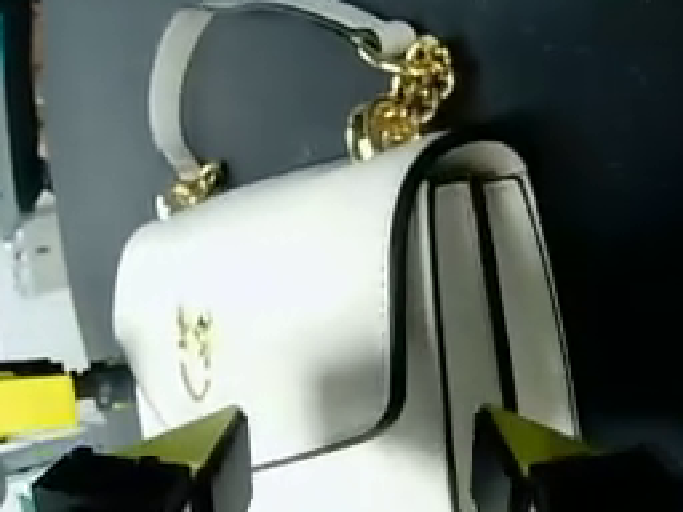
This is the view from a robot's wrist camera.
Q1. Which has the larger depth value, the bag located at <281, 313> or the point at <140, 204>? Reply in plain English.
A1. It would be the point at <140, 204>.

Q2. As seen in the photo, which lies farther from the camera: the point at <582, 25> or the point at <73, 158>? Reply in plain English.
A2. My answer is the point at <73, 158>.

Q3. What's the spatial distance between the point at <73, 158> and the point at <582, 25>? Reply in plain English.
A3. That's roughly 54.4 cm.

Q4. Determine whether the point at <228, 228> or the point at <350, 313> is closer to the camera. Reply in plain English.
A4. Should be the point at <350, 313>.

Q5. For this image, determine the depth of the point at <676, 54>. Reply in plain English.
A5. 9.7 cm or so.

